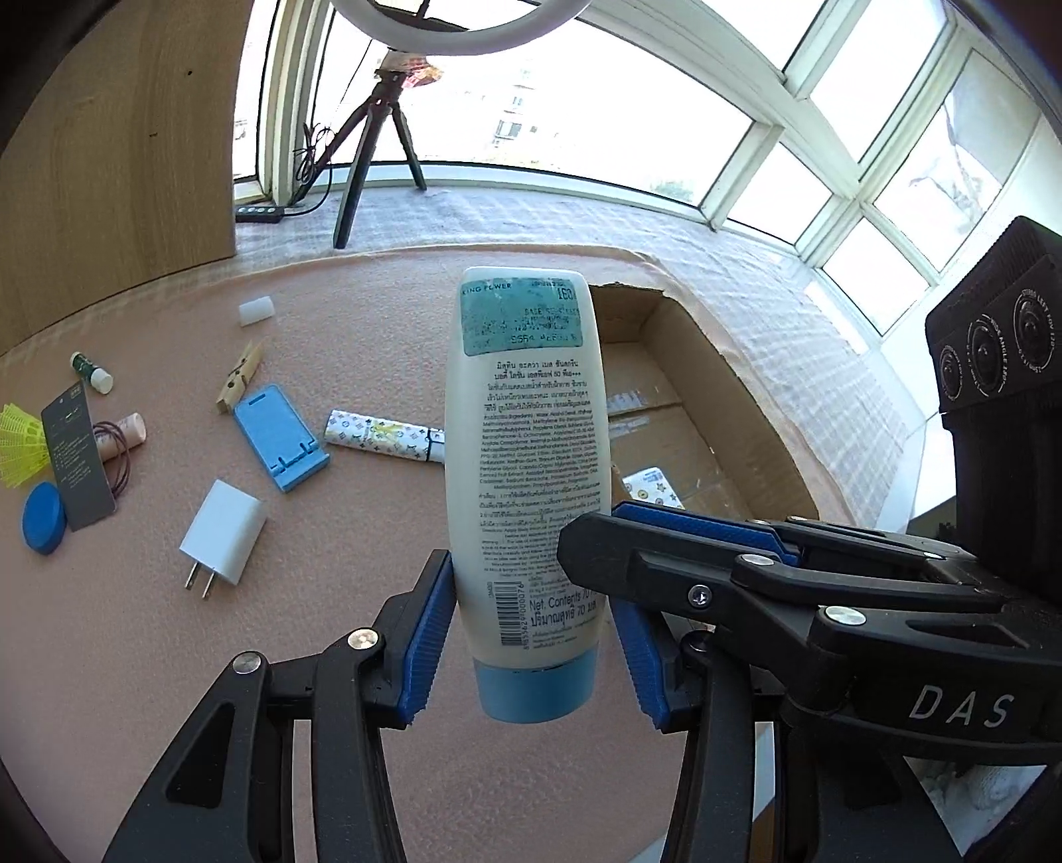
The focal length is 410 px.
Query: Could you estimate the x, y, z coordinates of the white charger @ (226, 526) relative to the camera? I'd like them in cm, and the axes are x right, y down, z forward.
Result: (-15.9, 3.8, 16.6)
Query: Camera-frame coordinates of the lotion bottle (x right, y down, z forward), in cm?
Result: (-0.2, -1.8, 9.7)
